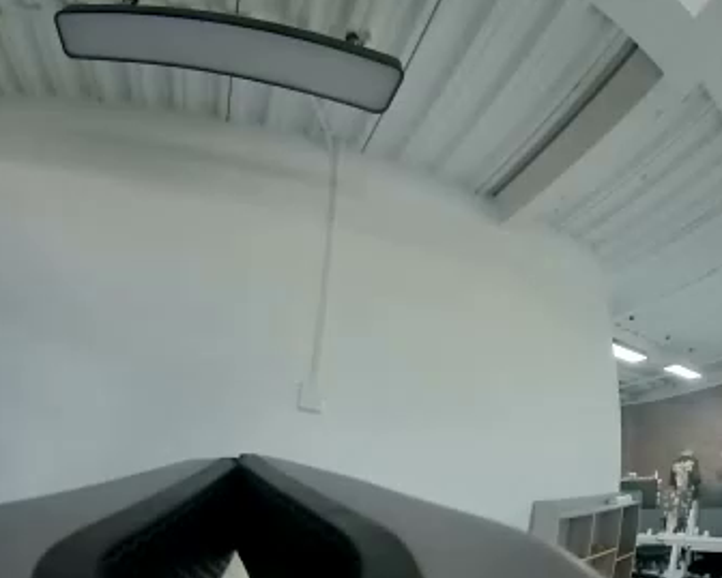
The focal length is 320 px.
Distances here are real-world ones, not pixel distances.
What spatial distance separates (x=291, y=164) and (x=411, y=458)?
1.32 m

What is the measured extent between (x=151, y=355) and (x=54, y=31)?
154.2 centimetres

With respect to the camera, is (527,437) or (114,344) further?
(527,437)

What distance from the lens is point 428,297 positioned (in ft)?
4.74

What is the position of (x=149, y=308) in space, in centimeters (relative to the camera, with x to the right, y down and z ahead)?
(-69.8, 6.5, 92.2)

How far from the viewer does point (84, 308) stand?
0.81m

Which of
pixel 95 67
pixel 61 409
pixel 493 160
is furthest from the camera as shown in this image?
pixel 493 160

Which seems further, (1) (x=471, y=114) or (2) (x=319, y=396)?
(1) (x=471, y=114)

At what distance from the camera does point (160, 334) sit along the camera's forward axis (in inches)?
35.76

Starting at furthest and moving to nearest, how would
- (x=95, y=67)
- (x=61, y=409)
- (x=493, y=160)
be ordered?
(x=493, y=160) > (x=95, y=67) > (x=61, y=409)

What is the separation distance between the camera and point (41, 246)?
80.4 cm

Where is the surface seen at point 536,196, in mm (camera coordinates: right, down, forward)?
(870, -437, 1595)

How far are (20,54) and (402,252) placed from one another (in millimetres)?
2127

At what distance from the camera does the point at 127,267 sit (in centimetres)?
93.5

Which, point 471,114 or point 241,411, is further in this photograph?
point 471,114

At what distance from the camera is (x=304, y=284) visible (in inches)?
47.67

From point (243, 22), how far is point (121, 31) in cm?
39.9

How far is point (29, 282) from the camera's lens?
29.12 inches

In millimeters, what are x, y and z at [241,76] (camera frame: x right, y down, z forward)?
(-336, -696, 890)

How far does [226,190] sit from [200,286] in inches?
18.12

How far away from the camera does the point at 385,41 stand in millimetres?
1124

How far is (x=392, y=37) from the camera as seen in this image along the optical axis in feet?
3.64

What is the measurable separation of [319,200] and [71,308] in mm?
1091
